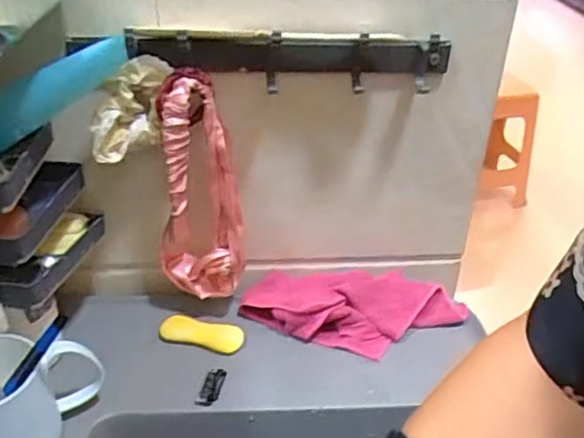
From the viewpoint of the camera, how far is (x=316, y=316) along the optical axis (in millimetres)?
620

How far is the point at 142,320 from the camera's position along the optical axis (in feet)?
2.120

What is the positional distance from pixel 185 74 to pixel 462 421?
369 mm

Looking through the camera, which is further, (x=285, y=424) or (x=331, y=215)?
(x=331, y=215)

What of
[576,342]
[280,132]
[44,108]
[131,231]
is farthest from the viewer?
[131,231]

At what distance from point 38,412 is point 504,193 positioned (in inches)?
79.46

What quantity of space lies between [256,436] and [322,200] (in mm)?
246

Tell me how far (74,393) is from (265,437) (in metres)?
0.178

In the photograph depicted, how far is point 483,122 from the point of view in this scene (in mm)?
606

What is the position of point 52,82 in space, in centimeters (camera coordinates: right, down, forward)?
(-19.7, -11.3, 51.2)

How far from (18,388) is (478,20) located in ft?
1.605

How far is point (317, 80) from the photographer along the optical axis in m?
0.569

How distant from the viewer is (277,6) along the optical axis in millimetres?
534

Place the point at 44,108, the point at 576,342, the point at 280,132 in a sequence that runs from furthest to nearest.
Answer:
the point at 280,132
the point at 44,108
the point at 576,342

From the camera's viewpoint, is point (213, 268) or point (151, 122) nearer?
point (151, 122)

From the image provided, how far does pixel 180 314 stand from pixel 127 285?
7.4cm

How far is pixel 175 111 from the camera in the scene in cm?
53.4

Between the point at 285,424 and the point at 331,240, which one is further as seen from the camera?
the point at 331,240

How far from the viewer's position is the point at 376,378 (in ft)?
1.966

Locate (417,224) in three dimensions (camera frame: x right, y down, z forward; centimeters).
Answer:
(14.0, 0.7, 67.3)

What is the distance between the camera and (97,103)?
0.547 meters

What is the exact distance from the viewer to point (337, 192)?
641 millimetres

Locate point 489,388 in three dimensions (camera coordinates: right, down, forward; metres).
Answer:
(0.111, 0.095, 0.333)
